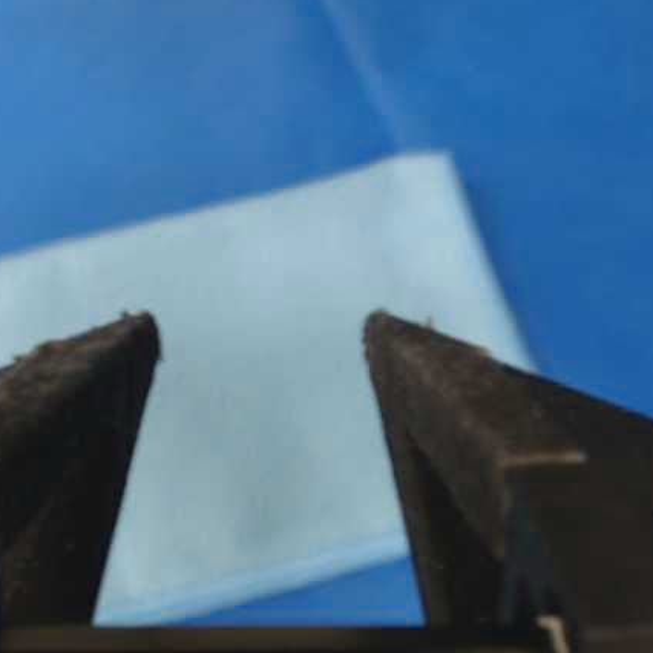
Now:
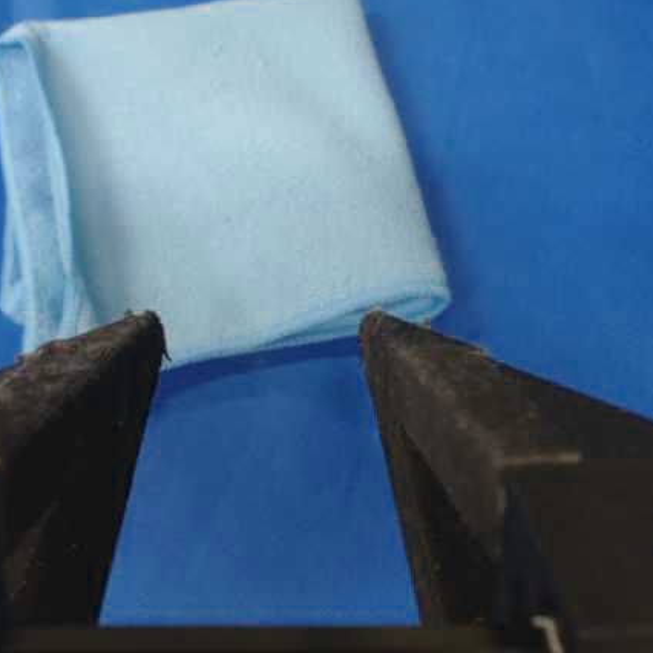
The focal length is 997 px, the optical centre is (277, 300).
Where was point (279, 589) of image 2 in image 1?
out of view
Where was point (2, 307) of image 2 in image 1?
out of view
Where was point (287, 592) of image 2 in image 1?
out of view
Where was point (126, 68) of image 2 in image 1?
out of view
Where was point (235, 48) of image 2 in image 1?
out of view
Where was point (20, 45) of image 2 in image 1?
out of view
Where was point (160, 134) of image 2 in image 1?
out of view
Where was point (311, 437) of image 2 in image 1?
out of view
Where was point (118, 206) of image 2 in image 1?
out of view
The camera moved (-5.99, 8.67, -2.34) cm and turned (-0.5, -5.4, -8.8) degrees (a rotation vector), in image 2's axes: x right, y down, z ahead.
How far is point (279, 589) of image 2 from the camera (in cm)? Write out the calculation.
In image 1: out of view, so can't triangulate
Estimated depth ≈ 28.7 cm
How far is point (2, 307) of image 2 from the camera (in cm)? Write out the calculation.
In image 1: out of view, so can't triangulate
Estimated depth ≈ 32.0 cm
